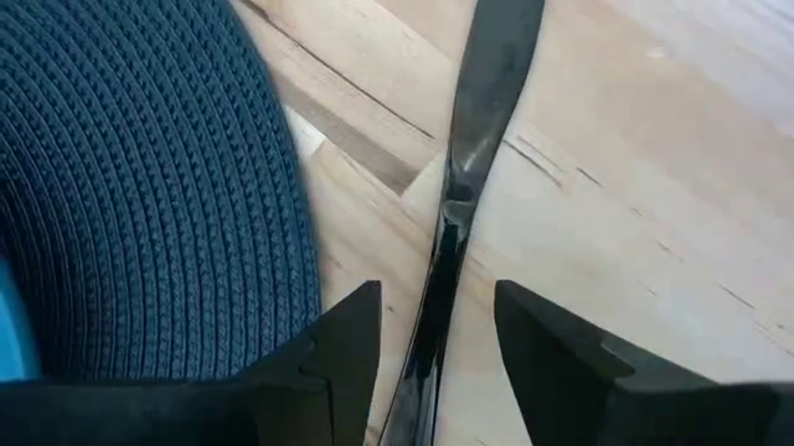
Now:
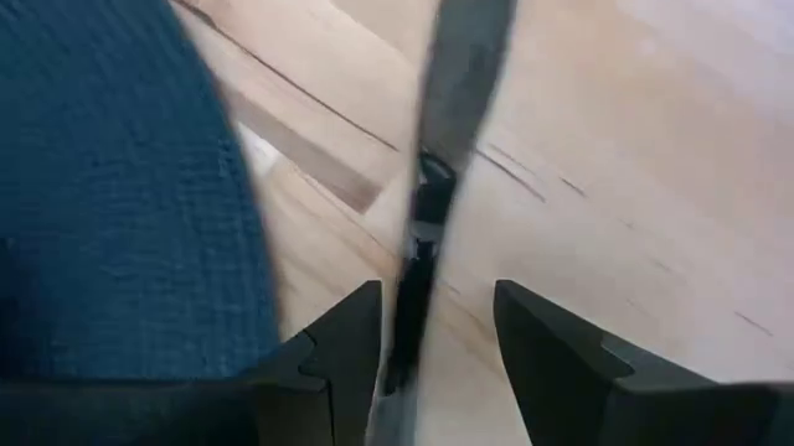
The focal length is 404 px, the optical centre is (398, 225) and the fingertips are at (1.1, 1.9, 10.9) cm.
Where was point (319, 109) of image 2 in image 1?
[363, 99]
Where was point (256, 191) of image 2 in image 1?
[302, 170]
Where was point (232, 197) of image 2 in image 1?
[280, 175]
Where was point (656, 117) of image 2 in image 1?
[665, 117]
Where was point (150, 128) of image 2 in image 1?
[205, 110]
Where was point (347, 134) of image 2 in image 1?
[389, 122]
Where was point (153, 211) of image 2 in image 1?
[205, 185]
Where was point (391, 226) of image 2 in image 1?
[426, 205]
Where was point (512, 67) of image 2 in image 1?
[540, 68]
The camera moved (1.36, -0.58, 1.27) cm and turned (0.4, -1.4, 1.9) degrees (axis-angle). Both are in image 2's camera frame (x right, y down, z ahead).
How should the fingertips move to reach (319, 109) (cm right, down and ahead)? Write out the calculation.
Match in image 1: (363, 99)
Lens distortion: small
Without the rotation = (363, 99) rotated by (-0.4, 1.4, -1.9) degrees = (369, 103)
Shift in x = 369 - 319 = 50 px
Pixels from centre = 369 - 398 = -29 px
Depth = (focal length * move right - pixels from centre * move ahead) / shift = (404 * 1.36 - (-29) * 1.27) / 50 = (549.44 - (-36.83)) / 50 = 586.27 / 50 = 11.7 cm
Right of the camera = (x - centre x) * depth / focal length = (319 - 398) * 11.7 / 404 = -2.3 cm
Down from the camera = (y - centre y) * depth / focal length = (109 - 225) * 11.7 / 404 = -3.4 cm
Offset = (right, down, depth) - fingertips = (-2.3, -3.4, 11.7) - (1.1, 1.9, 10.9) = (-3.4, -5.3, 0.8) cm
Between the fingers? no
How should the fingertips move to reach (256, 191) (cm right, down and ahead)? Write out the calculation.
Match in image 1: (302, 170)
Lens distortion: small
Without the rotation = (302, 170) rotated by (-0.4, 1.4, -1.9) degrees = (311, 176)
Shift in x = 311 - 256 = 55 px
Pixels from centre = 311 - 398 = -87 px
Depth = (focal length * move right - pixels from centre * move ahead) / shift = (404 * 1.36 - (-87) * 1.27) / 55 = (549.44 - (-110.49)) / 55 = 659.93 / 55 = 12.0 cm
Right of the camera = (x - centre x) * depth / focal length = (256 - 398) * 12.0 / 404 = -4.2 cm
Down from the camera = (y - centre y) * depth / focal length = (191 - 225) * 12.0 / 404 = -1.0 cm
Offset = (right, down, depth) - fingertips = (-4.2, -1.0, 12.0) - (1.1, 1.9, 10.9) = (-5.3, -2.9, 1.1) cm
Between the fingers? no
